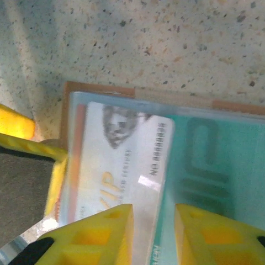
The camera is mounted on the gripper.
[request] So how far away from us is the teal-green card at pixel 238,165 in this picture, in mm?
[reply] 81mm
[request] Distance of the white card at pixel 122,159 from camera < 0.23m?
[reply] Yep
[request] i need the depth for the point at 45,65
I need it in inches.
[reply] 6.6in
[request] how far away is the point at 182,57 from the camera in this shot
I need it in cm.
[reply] 10.1cm
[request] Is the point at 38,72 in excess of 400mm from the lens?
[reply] Nope
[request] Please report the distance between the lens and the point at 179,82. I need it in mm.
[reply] 103mm
